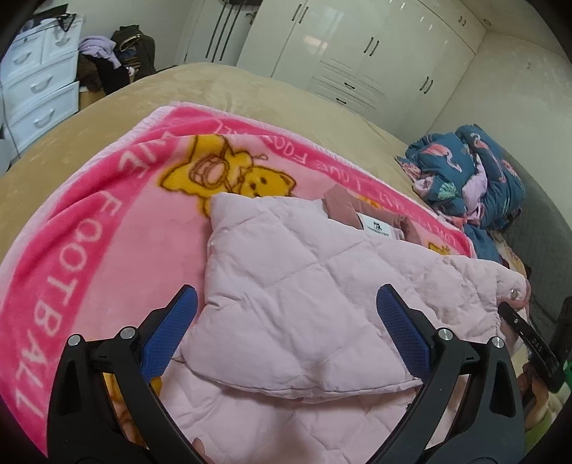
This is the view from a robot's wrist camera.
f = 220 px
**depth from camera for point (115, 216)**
approximately 21.6 centimetres

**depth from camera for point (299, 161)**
approximately 47.4 centimetres

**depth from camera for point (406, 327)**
approximately 7.7 centimetres

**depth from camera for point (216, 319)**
approximately 15.2 centimetres

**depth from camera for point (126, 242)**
approximately 20.4 centimetres

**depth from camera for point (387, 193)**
approximately 56.1 centimetres

